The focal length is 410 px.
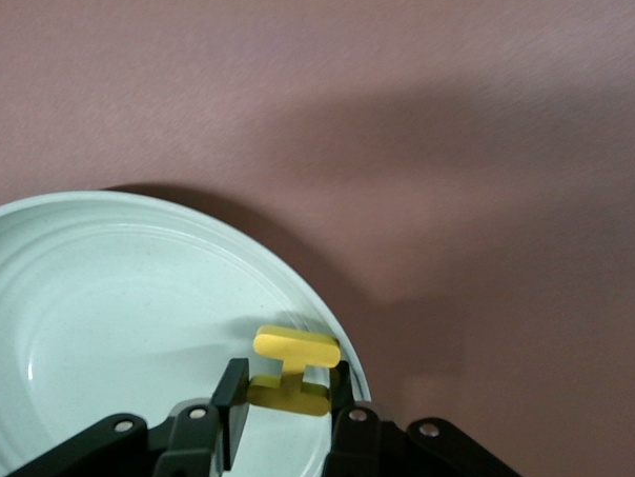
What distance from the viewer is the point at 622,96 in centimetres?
14.4

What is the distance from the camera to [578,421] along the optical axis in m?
0.18

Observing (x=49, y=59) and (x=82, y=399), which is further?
(x=82, y=399)

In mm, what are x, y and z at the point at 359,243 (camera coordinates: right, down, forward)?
(16, 2, 162)

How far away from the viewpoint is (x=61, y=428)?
182mm

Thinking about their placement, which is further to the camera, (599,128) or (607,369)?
(607,369)

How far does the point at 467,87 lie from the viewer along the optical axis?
145 millimetres

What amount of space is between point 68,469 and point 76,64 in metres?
0.14

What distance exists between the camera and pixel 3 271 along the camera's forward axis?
0.16 meters

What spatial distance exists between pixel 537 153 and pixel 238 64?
114 millimetres

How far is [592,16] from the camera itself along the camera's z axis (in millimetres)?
138

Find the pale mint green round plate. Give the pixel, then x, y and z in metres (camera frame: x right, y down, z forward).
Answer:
(101, 301), at (-0.090, 0.026, 0.167)

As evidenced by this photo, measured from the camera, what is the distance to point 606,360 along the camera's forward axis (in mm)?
170

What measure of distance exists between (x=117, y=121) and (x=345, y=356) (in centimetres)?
12.4

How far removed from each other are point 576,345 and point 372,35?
148mm

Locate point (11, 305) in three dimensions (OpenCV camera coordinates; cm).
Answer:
(-12.6, 2.8, 16.4)

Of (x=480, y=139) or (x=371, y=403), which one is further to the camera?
(x=480, y=139)

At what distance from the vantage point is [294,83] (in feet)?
0.48
